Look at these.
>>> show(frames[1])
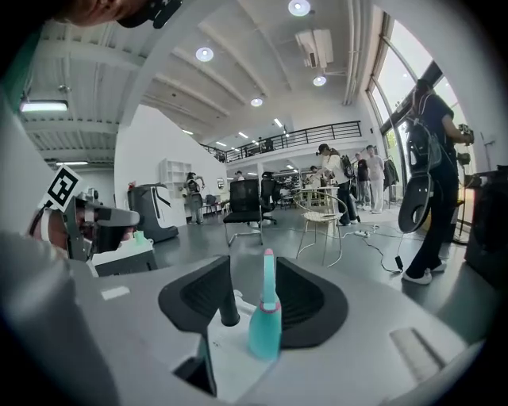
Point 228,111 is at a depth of 5.9 m.
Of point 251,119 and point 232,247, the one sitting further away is point 251,119.
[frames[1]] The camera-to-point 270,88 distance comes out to 4.4 m.
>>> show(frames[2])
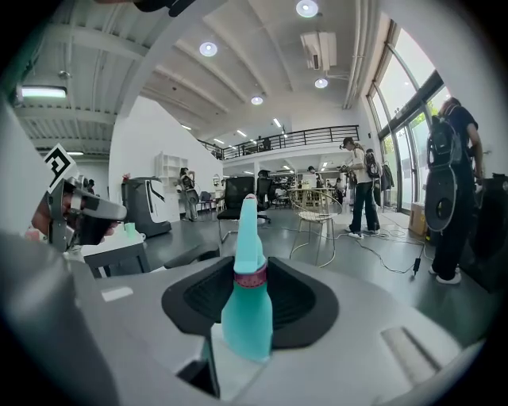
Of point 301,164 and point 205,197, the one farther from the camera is point 301,164.
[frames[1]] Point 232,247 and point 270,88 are 6.6 m apart.
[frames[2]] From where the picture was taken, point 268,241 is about 1.6 m away.
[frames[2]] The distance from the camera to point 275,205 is 4.5 m.
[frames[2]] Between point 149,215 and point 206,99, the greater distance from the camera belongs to point 206,99.
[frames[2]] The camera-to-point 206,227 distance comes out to 2.4 m.
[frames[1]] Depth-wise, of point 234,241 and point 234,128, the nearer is point 234,241.
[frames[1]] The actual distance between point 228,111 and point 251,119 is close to 1.5 m.
